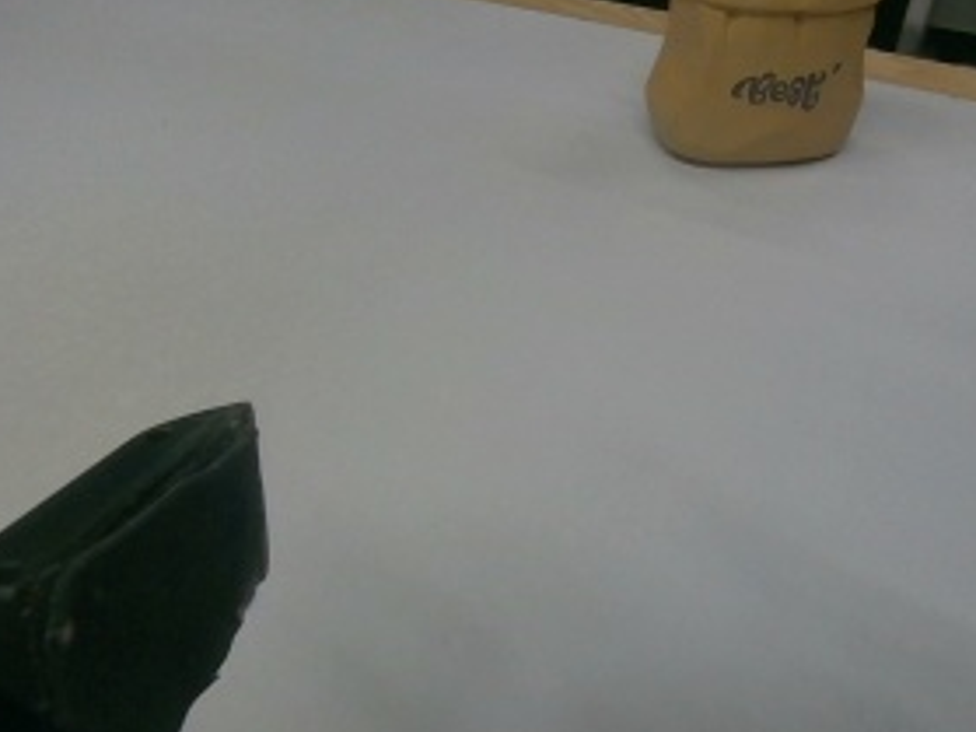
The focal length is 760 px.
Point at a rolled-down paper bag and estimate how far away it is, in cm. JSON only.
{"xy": [760, 68], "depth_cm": 27.2}
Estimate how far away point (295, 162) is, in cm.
31.3
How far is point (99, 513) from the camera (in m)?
0.063
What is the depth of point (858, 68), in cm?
28.4
